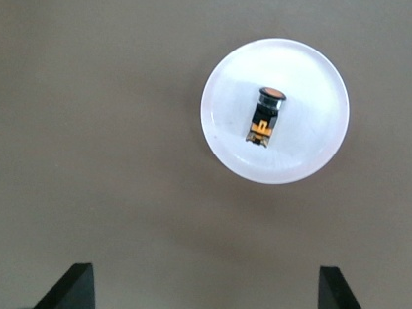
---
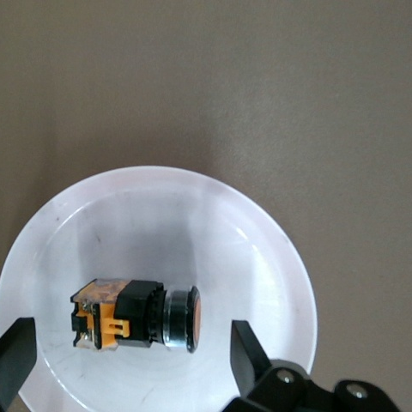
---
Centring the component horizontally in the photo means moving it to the right.
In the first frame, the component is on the right.
